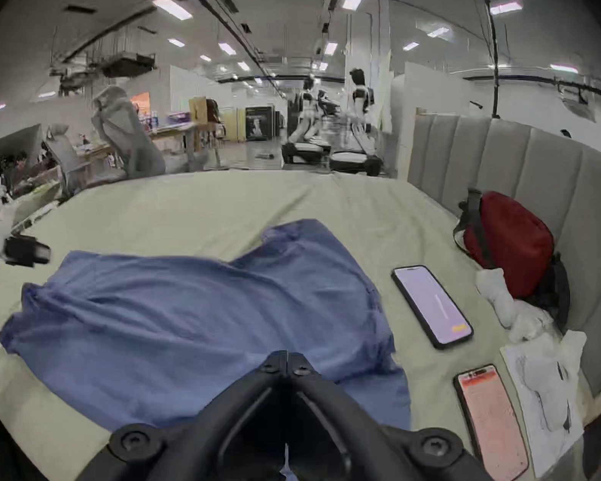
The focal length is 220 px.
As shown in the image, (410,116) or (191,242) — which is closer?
(191,242)

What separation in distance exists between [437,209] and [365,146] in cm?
241.2

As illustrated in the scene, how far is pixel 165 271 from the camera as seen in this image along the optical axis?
304 mm

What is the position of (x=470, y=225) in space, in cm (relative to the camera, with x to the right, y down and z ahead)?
(39.9, -4.4, 41.2)

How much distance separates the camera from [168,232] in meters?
0.441

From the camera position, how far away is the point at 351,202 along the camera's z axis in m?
0.644

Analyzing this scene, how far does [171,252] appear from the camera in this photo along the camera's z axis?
0.373m

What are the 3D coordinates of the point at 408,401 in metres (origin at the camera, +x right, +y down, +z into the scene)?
(0.104, 0.148, 0.149)

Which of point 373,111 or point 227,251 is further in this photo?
point 373,111

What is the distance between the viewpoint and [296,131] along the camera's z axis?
3.506 metres

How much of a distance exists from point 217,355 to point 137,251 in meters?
0.327

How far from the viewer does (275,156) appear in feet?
13.784

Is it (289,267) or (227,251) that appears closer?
(289,267)

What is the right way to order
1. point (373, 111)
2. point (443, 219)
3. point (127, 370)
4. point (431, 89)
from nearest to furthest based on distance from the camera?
point (127, 370) < point (443, 219) < point (431, 89) < point (373, 111)

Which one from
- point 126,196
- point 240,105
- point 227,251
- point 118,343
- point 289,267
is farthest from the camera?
point 240,105

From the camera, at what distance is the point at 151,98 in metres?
4.894

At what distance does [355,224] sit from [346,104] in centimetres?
258.7

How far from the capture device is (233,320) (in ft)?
0.783

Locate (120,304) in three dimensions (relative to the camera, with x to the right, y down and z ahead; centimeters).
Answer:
(-26.0, 8.8, 23.2)

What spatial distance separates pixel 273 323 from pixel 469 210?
49.6cm

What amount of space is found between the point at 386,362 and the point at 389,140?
3.642m

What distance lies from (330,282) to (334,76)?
27.702 feet

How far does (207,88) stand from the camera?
21.065 ft
